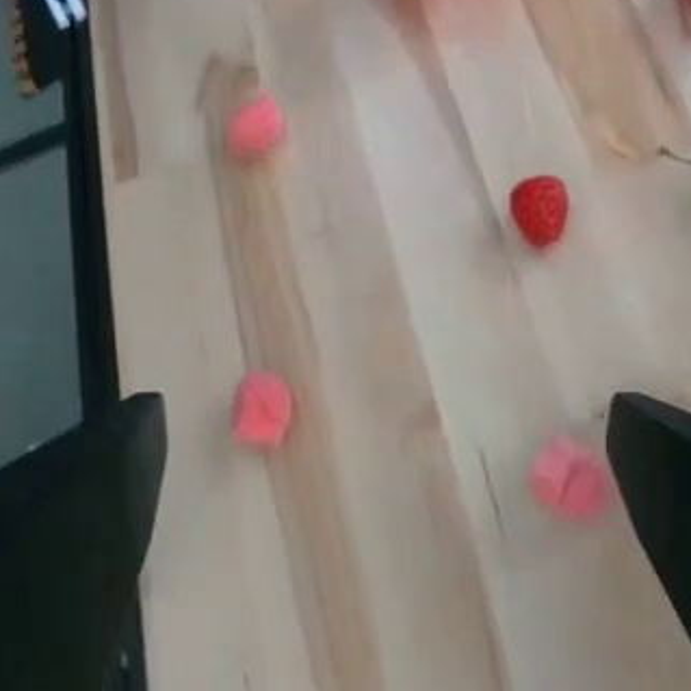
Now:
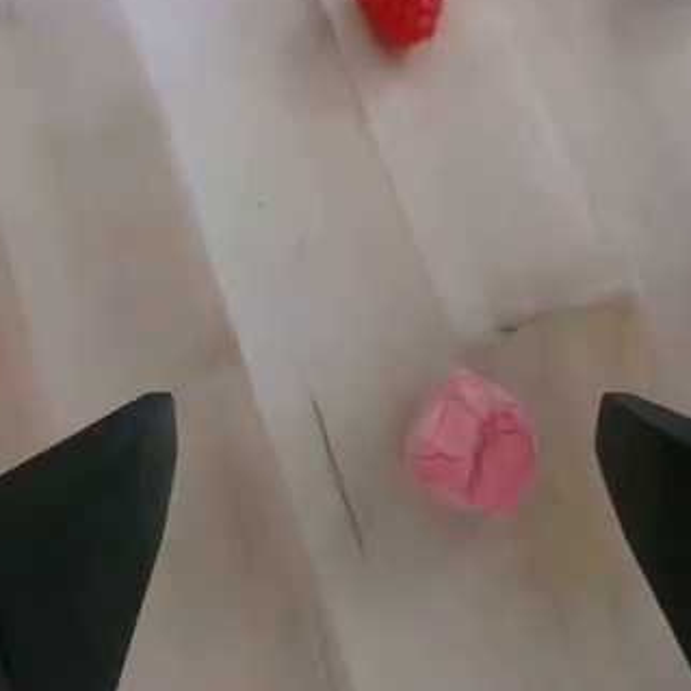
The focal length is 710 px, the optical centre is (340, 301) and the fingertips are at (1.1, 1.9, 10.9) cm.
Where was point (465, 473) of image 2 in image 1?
[559, 490]
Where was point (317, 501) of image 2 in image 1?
[479, 504]
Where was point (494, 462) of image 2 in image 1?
[578, 485]
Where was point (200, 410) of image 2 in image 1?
[415, 449]
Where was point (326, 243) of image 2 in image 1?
[491, 358]
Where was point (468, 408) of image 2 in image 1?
[563, 454]
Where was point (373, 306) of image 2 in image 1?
[517, 396]
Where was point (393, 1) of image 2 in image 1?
[533, 222]
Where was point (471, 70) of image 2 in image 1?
[585, 257]
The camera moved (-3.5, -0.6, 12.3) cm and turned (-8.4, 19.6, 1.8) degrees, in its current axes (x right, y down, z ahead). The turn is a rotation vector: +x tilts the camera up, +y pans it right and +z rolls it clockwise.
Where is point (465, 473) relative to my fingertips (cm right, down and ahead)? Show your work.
Same point in image 1: (559, 490)
Lens distortion: small
Without the rotation = (559, 490) rotated by (8.4, -19.6, -1.8) degrees = (311, 373)
Parallax in x = 311 - 465 = -154 px
Pixels from centre = 311 - 340 = -29 px
Depth = (focal length · move right - pixels from centre · move ahead) / parallax = (710 · (-3.5) - (-29) · 12.3) / (-154) = (-2485 - (-356.7)) / (-154) = -2128.3 / (-154) = 13.8 cm
Right of the camera = (x - centre x) · depth / focal length = (465 - 340) · 13.8 / 710 = 2.4 cm
Down from the camera = (y - centre y) · depth / focal length = (473 - 301) · 13.8 / 710 = 3.3 cm
From the fingertips = (right, down, depth) - fingertips = (2.4, 3.3, 13.8) - (1.1, 1.9, 10.9) = (1.3, 1.4, 2.9) cm
Between the fingers? no
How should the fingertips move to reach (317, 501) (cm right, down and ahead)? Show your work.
Same point in image 1: (479, 504)
Lens distortion: small
Without the rotation = (479, 504) rotated by (8.4, -19.6, -1.8) degrees = (237, 393)
Parallax in y = 393 - 501 = -108 px
Pixels from centre = 393 - 301 = 92 px
Depth = (focal length · move down - pixels from centre · move ahead) / parallax = (710 · (-0.6) - 92 · 12.3) / (-108) = (-426 - 1131.6) / (-108) = -1557.6 / (-108) = 14.4 cm
Right of the camera = (x - centre x) · depth / focal length = (317 - 340) · 14.4 / 710 = -0.5 cm
Down from the camera = (y - centre y) · depth / focal length = (501 - 301) · 14.4 / 710 = 4.1 cm
From the fingertips = (right, down, depth) - fingertips = (-0.5, 4.1, 14.4) - (1.1, 1.9, 10.9) = (-1.6, 2.2, 3.5) cm
Between the fingers? no
